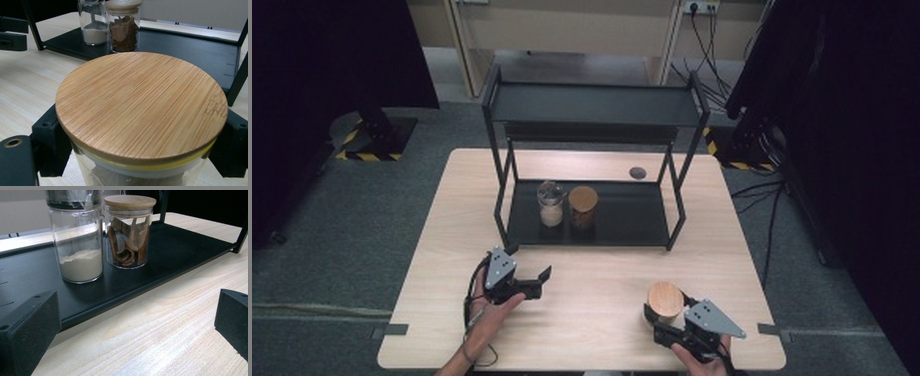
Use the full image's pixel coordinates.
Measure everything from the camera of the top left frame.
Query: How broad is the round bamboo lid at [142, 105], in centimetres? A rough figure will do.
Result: 6
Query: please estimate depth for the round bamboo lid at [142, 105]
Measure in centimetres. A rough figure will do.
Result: 6
